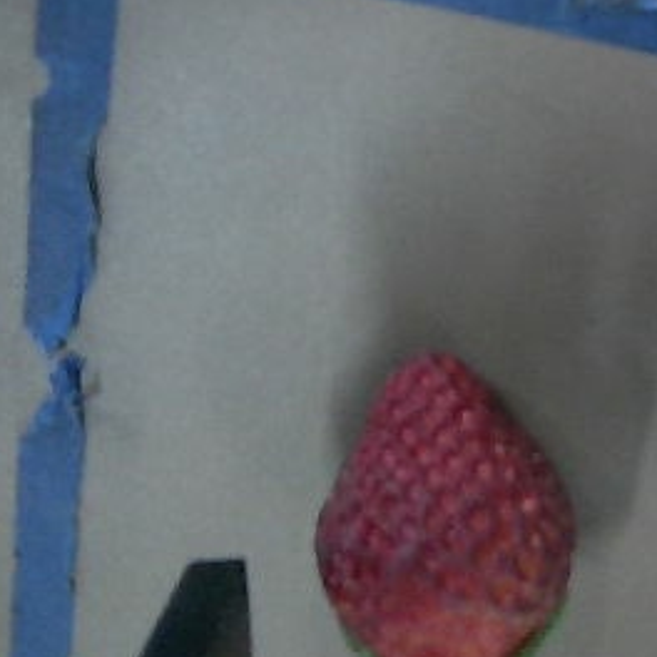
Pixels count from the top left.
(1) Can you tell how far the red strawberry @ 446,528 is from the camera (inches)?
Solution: 5.1 in.
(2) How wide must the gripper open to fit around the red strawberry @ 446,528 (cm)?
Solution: 3.0 cm.
